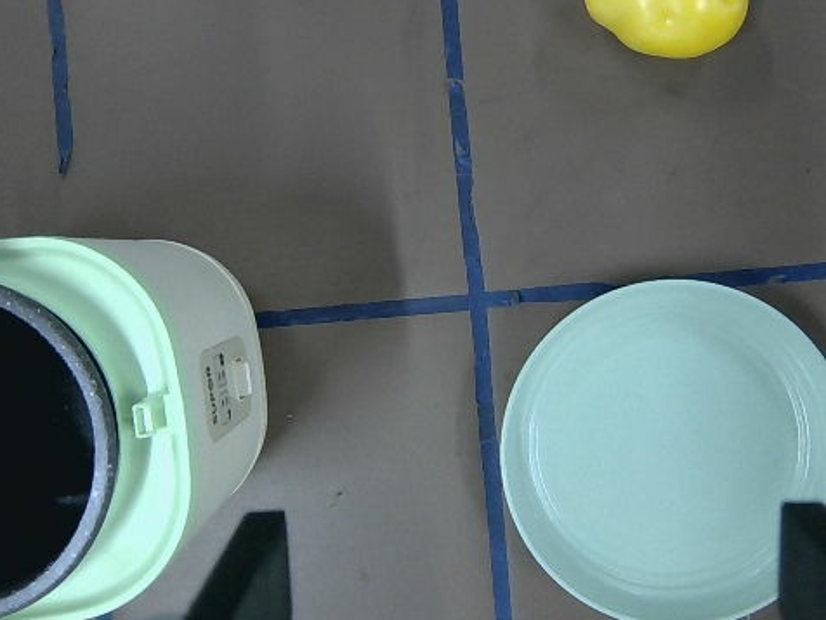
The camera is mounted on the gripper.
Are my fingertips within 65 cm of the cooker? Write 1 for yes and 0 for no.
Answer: 1
